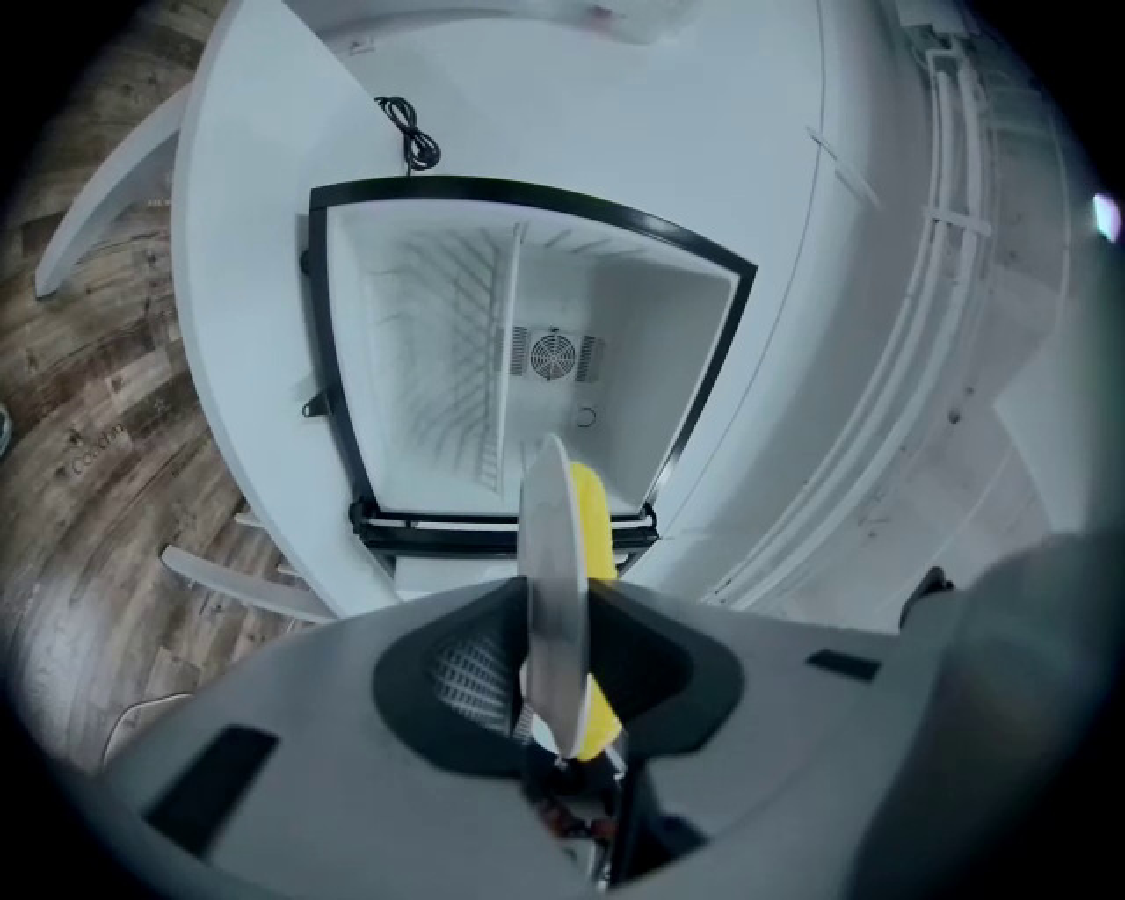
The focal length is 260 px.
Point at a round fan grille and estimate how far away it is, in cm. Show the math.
Pixel: (552, 354)
Opposite edges: (537, 373), (569, 341)
Span in pixels = sqrt((569 - 537)^2 + (373 - 341)^2) = 45 px
True span ≈ 8.1 cm
Distance = focal length * true span / span in pixels = 260 * 8.1 / 45 = 46.8 cm
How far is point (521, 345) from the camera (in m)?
0.44
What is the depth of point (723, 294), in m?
0.25
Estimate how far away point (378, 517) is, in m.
0.33
